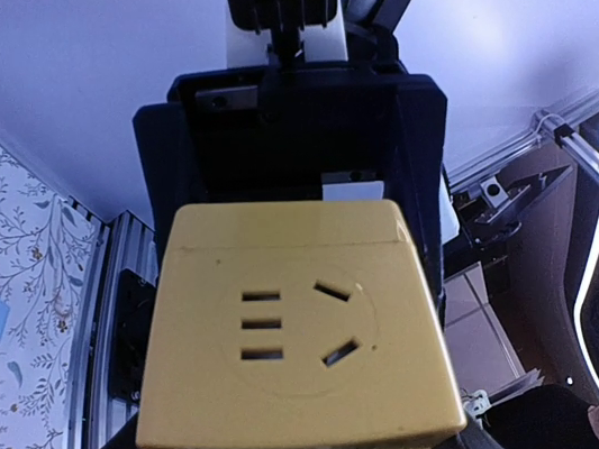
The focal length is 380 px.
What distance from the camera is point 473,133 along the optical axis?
0.618 metres

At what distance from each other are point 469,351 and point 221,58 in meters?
3.663

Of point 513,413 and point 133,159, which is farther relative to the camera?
point 513,413

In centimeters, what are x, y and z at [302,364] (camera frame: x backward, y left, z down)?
(-6.5, -0.1, 2.5)

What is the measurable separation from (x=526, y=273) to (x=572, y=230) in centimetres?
140.0

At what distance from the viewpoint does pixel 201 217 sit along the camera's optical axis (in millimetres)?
89

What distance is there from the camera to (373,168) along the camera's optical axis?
0.160 metres

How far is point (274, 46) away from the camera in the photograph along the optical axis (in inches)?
5.55

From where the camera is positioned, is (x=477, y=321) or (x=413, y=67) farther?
(x=477, y=321)

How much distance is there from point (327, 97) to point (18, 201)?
442 millimetres

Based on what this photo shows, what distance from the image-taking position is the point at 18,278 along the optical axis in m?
0.349

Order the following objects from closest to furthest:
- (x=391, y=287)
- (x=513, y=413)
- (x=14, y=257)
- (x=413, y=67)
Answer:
(x=391, y=287) < (x=14, y=257) < (x=413, y=67) < (x=513, y=413)

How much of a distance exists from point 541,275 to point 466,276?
1421 millimetres

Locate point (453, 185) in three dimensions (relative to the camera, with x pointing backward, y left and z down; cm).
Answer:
(-68.0, -29.0, -7.1)

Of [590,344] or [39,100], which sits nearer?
[39,100]

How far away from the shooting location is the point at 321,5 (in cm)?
11.0

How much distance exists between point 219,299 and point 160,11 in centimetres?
43.7

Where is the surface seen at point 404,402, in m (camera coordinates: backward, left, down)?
(-0.060, -0.018, 0.031)

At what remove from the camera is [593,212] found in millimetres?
2907

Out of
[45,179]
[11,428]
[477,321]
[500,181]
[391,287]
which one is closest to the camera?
[391,287]

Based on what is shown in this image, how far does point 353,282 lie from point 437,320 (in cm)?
1.9

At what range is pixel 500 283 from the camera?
5344mm

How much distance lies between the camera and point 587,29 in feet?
1.595
